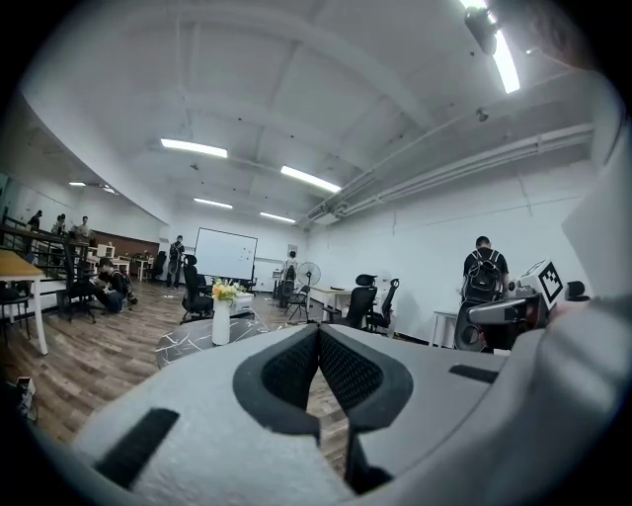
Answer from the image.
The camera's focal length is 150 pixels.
Could you estimate how far the spot at (x=434, y=288) is from the camera? Tell me briefly.
Answer: Around 2.09 metres.
How much distance separates the camera from the spot at (x=273, y=260)? Tell me briefly.
Answer: Roughly 5.95 metres from the viewpoint.
Estimate how far from the lens the spot at (x=232, y=317) is. Tell me briefly.
Answer: Around 1.57 metres.
Can you tell how far the spot at (x=406, y=308) is from the camera? Tell me briefly.
Answer: Roughly 2.48 metres from the viewpoint.
How far away from the viewer does the spot at (x=436, y=156) sit? Tell me briefly.
Answer: It's about 2.10 metres away.
Checking: how far is the spot at (x=251, y=306) from my camera right now? Tell me briefly.
Answer: That's 1.88 metres.
Along the viewing direction, how far away is the spot at (x=278, y=156)? Tell me briefly.
Answer: Maybe 3.08 metres.
